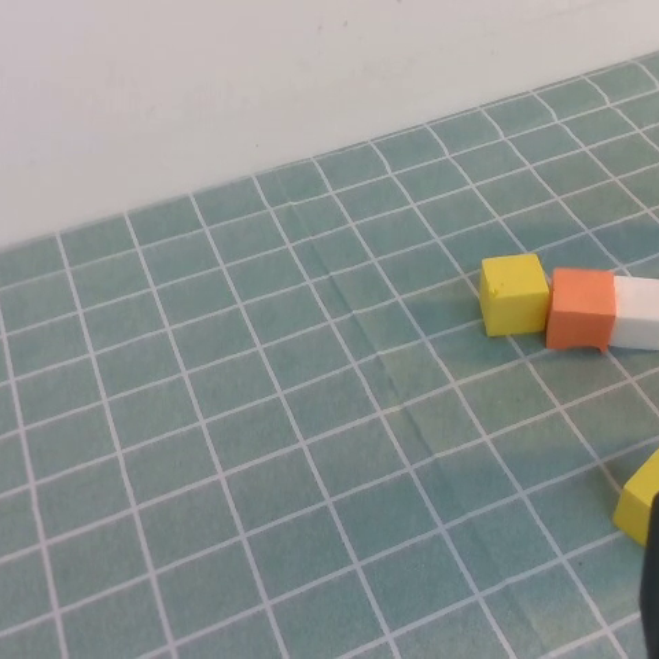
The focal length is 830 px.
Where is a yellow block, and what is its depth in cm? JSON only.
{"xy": [515, 291], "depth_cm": 49.6}
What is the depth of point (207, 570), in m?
0.427
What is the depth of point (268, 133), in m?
0.622
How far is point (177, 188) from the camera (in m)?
0.621
